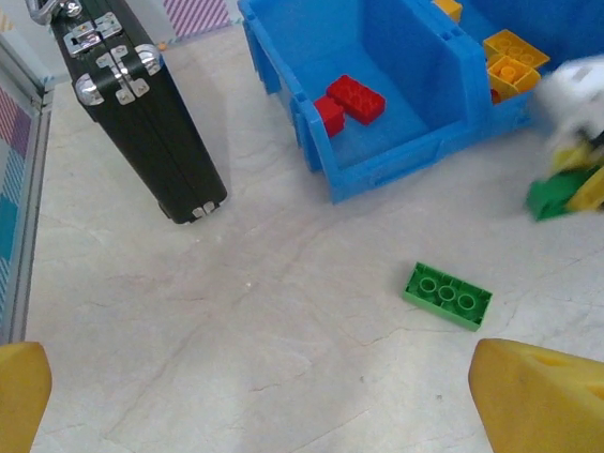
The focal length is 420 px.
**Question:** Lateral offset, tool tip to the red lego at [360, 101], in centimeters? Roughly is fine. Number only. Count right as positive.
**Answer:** 12

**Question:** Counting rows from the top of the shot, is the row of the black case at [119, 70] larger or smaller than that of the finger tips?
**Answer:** Smaller.

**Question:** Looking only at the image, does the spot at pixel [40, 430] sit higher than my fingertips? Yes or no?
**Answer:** No.

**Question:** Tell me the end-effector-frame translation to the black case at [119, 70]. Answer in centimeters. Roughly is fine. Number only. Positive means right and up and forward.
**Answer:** [-9, 3, 23]

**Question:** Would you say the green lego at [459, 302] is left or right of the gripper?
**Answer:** right

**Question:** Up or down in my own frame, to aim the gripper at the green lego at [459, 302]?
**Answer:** down

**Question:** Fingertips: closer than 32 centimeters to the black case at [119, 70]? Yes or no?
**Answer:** Yes.

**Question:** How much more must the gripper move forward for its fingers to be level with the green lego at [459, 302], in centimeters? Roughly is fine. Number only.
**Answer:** 21

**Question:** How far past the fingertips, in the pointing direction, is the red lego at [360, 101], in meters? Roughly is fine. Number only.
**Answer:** 0.41

